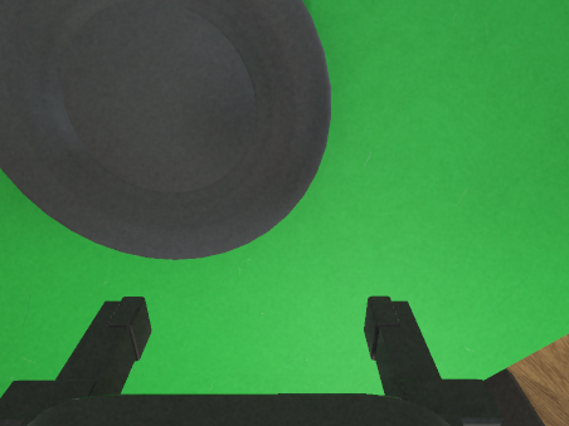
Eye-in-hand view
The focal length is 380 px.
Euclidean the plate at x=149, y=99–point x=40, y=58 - 5cm
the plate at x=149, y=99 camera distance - 20cm
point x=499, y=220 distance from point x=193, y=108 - 20cm
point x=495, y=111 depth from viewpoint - 21cm
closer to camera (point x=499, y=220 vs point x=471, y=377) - Point x=499, y=220
